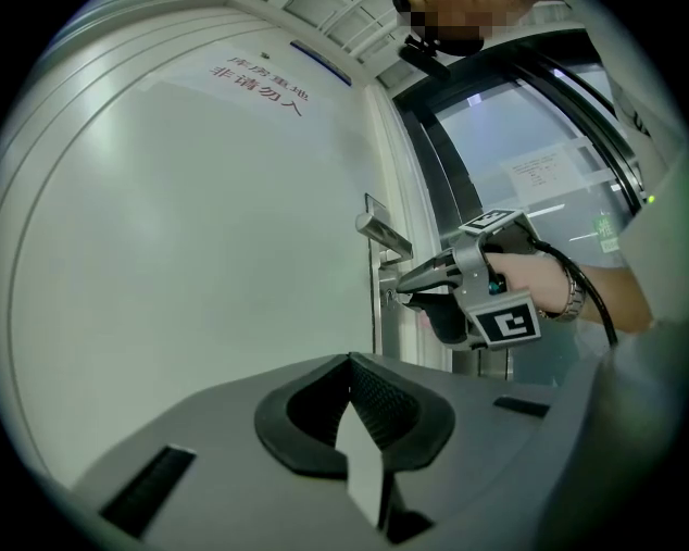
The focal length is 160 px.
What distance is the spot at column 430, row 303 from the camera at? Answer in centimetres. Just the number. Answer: 19.7
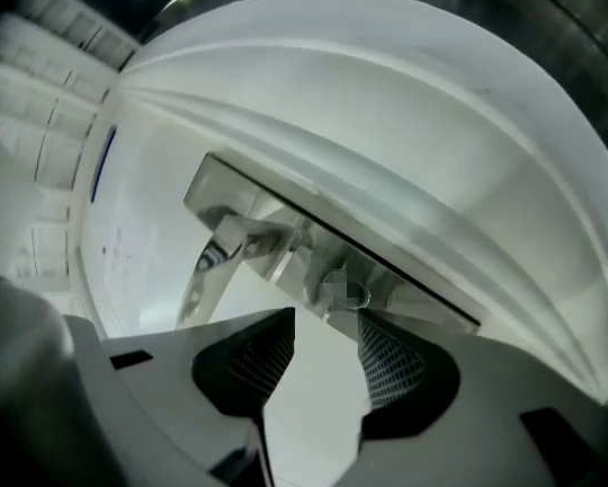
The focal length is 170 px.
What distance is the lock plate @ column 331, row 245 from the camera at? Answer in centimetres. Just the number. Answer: 13.1
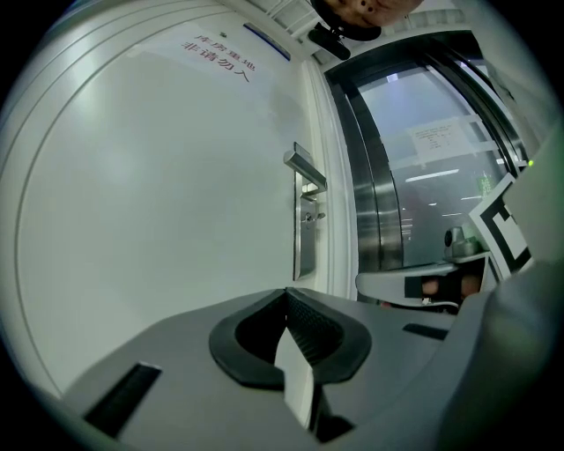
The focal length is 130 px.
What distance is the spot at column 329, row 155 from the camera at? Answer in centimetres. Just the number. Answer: 37.6
